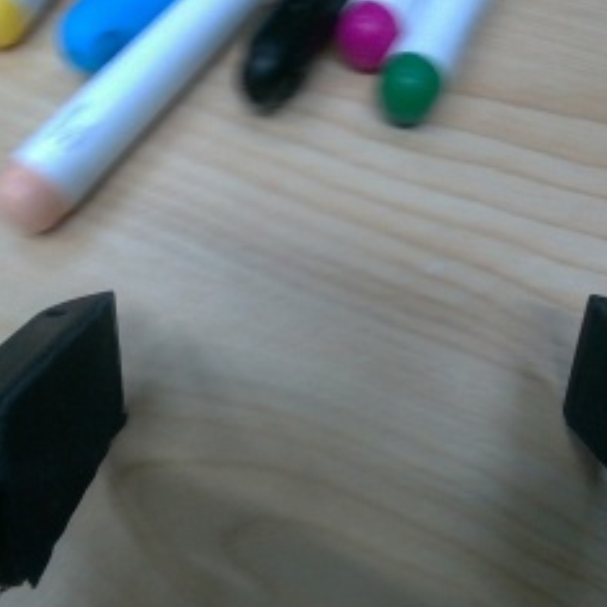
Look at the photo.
(1) Would you say the green cap is wider than 3 cm? (yes/no)
Solution: No.
(2) Please tell me the depth of the green cap as seen from the camera. I need it in cm.
Solution: It's 12 cm away.
